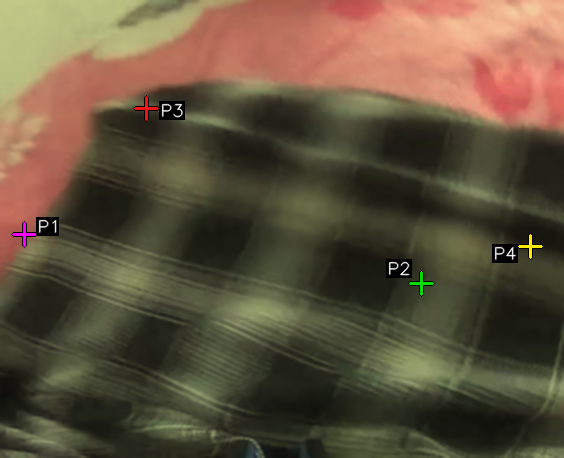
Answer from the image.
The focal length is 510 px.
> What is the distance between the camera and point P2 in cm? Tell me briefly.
19.7 centimeters, roughly.
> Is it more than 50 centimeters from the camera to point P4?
No
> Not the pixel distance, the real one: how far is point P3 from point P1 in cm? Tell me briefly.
About 10.7 centimeters.
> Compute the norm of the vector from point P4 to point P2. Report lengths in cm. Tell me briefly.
Around 5.1 centimeters.
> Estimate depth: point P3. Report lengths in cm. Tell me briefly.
Depth: 26.6 centimeters.
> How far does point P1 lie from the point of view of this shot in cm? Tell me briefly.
Somewhere near 28.6 centimeters.
